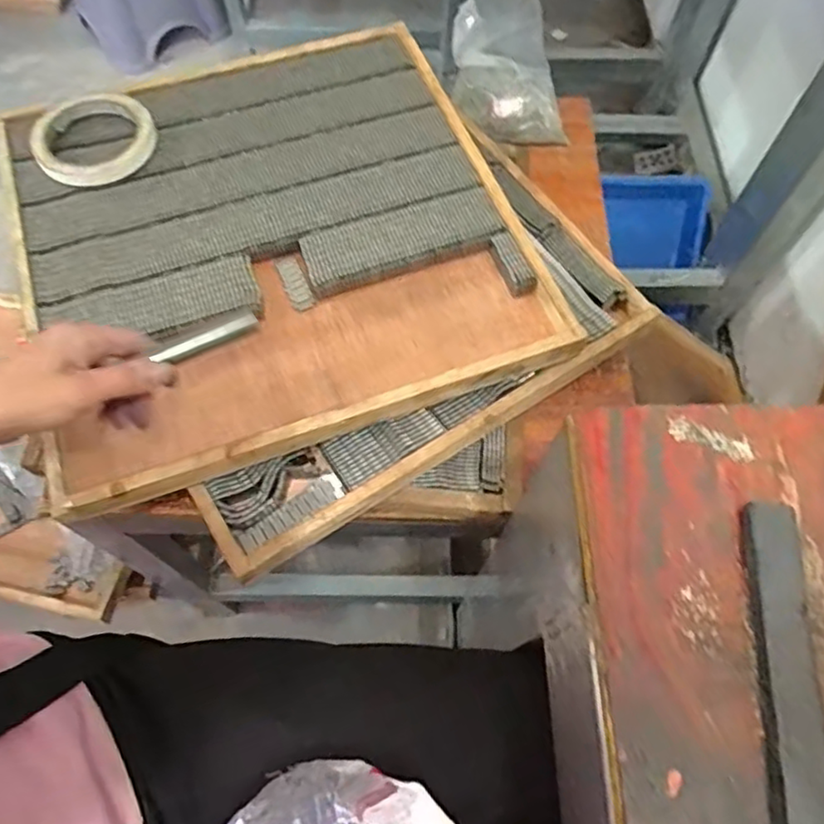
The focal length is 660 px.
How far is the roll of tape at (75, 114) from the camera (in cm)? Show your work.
Edge pixels: (28, 140), (158, 140)
Physical size ≈ 11.3 cm
Size in pixels = 158 - 28 = 130 px
Distance = focal length · physical size / size in pixels = 660 · 11.3 / 130 = 57.4 cm
